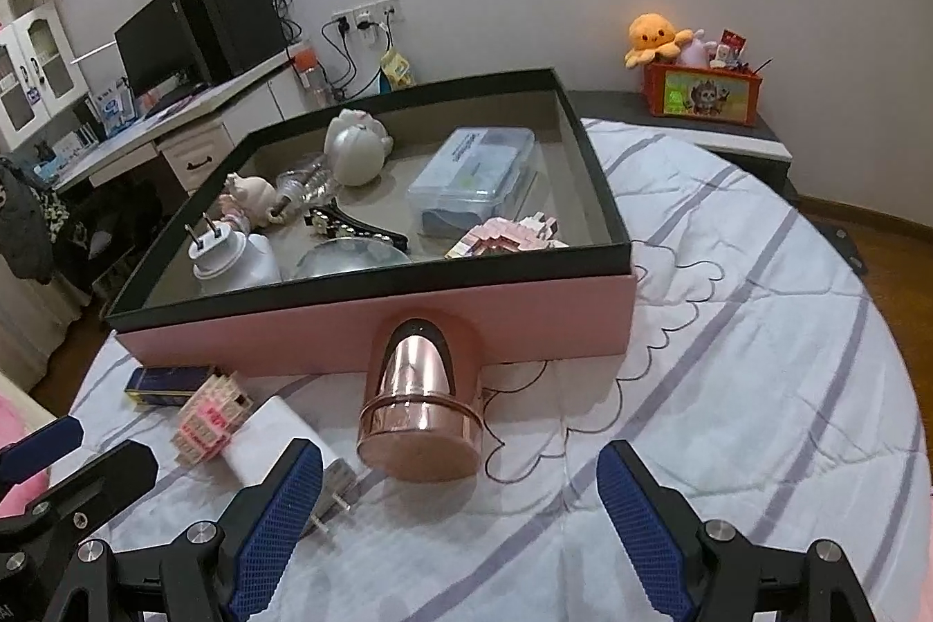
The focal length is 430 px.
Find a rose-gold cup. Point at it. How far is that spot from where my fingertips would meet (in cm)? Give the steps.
Where the fingertips would meet: pixel (461, 454), depth: about 12.9 cm
Rose-gold cup: pixel (421, 421), depth: about 13.6 cm
Ahead = object depth - fingertip depth = 13.6 - 12.9 = 0.7 cm
Right of the fingertips: about -1.3 cm
Down from the fingertips: about -0.9 cm
Straight-line distance = sqrt(ahead^2 + right^2 + down^2) = sqrt(0.7^2 + (-1.3)^2 + (-0.9)^2) = 1.7 cm
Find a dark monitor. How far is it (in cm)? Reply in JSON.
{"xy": [152, 43], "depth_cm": 102.4}
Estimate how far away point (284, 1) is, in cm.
104.3
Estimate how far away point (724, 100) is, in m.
0.860
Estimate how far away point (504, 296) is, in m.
0.157
